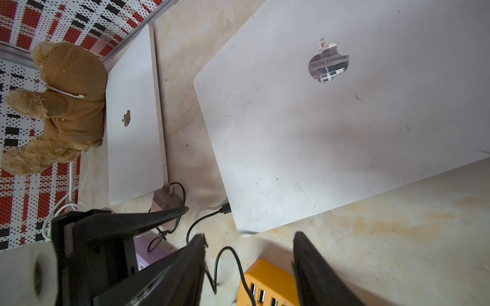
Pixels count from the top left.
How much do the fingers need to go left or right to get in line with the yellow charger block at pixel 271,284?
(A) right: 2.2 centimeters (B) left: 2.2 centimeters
A
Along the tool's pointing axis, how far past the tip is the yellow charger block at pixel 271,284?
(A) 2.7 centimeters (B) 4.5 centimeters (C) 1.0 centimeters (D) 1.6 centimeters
A
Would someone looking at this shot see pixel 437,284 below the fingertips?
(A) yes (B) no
A
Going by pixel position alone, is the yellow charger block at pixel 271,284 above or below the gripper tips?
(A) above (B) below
B
